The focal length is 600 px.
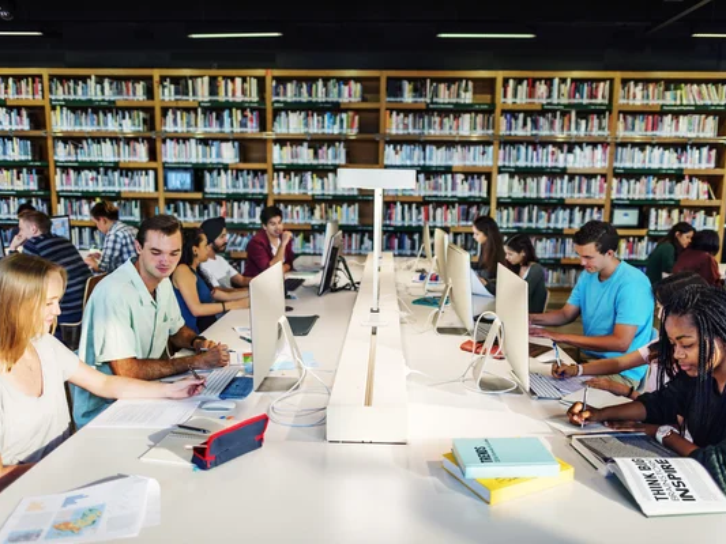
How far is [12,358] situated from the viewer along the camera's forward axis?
1661mm

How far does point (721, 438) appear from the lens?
168 cm

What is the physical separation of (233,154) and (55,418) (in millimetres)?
5165

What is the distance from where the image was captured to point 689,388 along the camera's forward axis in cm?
189

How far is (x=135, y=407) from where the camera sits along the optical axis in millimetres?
2036

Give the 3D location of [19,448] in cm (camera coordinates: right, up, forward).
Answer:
(-98, -50, 170)

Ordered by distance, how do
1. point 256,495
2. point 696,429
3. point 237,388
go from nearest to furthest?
point 256,495 < point 696,429 < point 237,388

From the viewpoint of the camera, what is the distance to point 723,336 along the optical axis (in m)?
1.63

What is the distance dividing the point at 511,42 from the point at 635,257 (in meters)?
2.80

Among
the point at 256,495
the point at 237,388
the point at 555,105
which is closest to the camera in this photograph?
the point at 256,495

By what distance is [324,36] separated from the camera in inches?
268

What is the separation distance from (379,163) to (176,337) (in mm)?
4234

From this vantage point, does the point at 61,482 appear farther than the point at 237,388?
No

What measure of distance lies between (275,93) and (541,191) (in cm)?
311

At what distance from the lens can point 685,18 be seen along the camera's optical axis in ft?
21.7

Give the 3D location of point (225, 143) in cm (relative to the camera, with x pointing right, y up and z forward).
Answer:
(-153, 143, 663)

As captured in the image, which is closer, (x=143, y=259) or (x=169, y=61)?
(x=143, y=259)

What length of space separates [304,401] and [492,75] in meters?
5.17

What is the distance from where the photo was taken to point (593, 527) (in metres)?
1.37

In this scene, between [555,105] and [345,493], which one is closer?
[345,493]

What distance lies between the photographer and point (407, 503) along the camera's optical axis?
1466 millimetres

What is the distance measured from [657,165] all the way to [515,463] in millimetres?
5918

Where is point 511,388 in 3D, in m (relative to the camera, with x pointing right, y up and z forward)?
(0.56, -0.44, 2.26)
